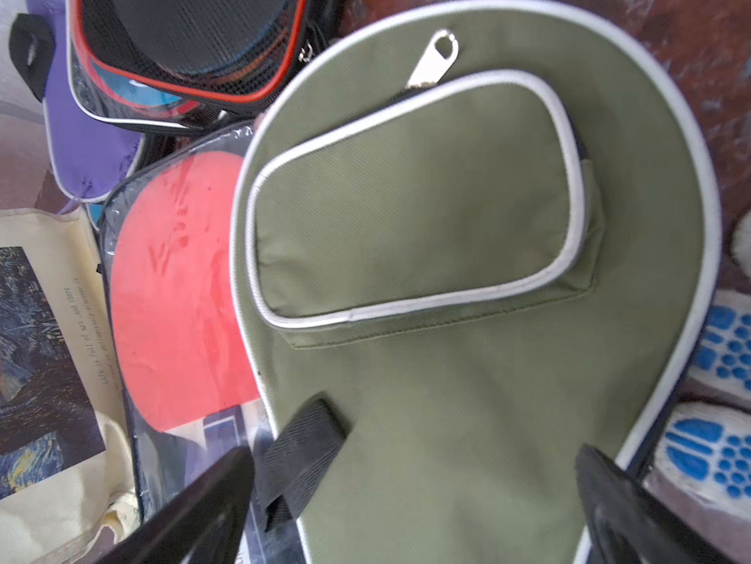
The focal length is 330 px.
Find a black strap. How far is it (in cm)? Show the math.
Pixel: (303, 461)
Endpoints: (269, 446), (320, 480)
Apparent size = √((320 − 269)² + (480 − 446)²) = 61 px
True size ≈ 2.8 cm
Distance = focal length × true size / apparent size = 330 × 2.8 / 61 = 15.1 cm
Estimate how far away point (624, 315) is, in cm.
10.5
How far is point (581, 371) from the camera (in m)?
0.11
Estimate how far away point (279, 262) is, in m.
0.15
